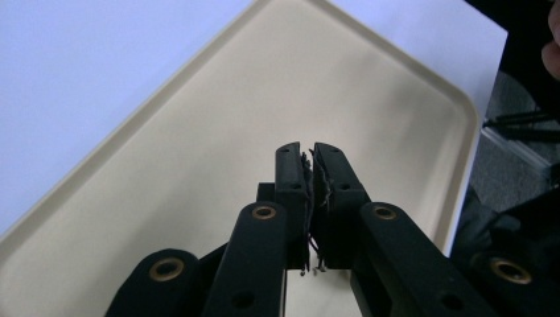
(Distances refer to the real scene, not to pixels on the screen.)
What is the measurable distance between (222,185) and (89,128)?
0.11m

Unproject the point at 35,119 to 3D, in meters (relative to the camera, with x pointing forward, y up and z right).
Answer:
(0.206, 0.029, -0.178)

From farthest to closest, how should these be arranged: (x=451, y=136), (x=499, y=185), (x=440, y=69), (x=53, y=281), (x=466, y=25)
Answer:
(x=499, y=185), (x=466, y=25), (x=440, y=69), (x=451, y=136), (x=53, y=281)

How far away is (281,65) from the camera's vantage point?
28.1cm

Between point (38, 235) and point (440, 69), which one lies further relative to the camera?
point (440, 69)

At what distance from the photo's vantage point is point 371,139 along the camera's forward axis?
0.28m

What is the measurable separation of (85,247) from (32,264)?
0.03 metres

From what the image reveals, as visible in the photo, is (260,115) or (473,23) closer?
(260,115)

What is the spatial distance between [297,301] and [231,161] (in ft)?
0.38

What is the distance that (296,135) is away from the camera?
0.838 ft

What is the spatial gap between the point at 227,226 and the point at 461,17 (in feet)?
1.38

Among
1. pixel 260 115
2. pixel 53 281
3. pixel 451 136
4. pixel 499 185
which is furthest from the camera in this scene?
pixel 499 185

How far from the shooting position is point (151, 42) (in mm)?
255

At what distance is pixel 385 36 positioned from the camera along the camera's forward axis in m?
0.34

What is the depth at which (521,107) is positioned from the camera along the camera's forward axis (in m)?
1.35

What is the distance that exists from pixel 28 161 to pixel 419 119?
1.112ft

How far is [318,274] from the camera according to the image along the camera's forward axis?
0.21 m

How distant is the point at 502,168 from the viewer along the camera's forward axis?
1.19 metres

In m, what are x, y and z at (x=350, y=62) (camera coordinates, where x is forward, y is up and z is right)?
(0.306, 0.103, 0.075)

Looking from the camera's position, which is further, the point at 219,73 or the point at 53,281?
the point at 219,73

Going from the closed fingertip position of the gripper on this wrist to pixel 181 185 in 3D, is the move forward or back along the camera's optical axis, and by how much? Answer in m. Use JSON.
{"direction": "forward", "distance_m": 0.100}

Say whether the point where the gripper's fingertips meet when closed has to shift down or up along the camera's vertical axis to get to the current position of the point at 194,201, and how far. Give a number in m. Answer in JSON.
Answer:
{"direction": "down", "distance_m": 0.024}

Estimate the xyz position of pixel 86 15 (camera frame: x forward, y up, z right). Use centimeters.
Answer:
(24.9, 12.6, -17.0)

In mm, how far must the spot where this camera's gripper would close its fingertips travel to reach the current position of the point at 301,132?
148

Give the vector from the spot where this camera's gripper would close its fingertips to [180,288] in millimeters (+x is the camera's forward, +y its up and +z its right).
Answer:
(-61, -16, -28)

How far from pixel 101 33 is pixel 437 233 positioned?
34.2 cm

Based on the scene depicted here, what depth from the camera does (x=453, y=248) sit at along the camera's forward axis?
31.4 cm
